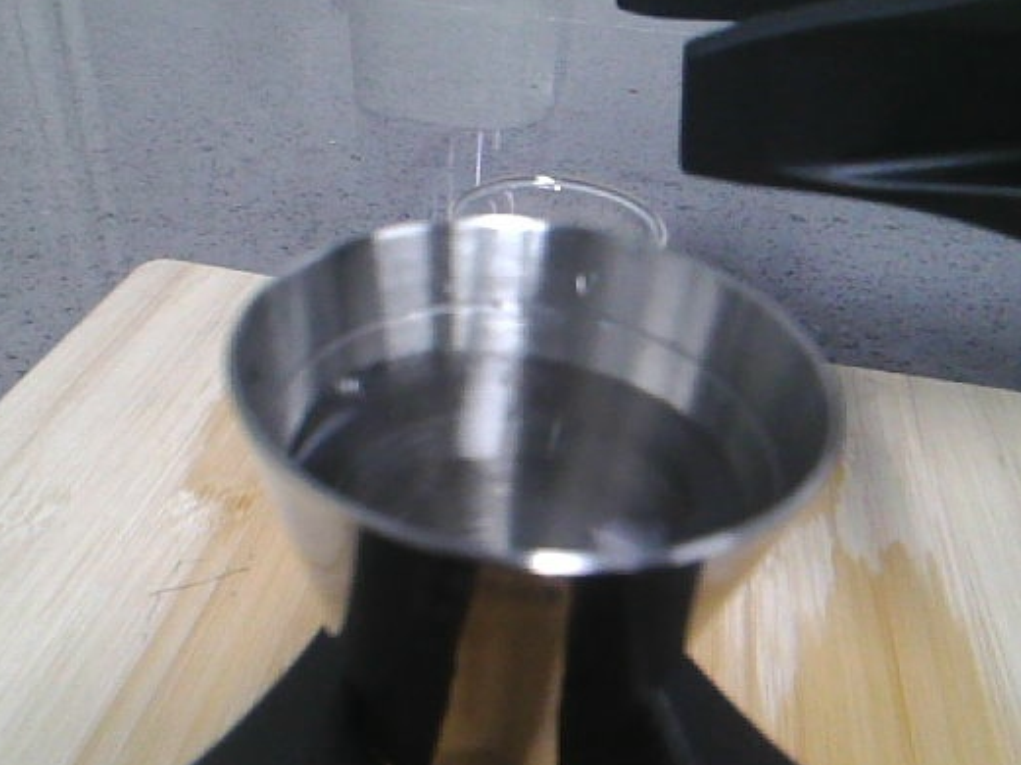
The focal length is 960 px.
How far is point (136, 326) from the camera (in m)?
0.278
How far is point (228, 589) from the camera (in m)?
0.202
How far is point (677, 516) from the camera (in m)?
0.093
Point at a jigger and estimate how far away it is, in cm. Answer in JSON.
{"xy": [528, 428], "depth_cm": 9.9}
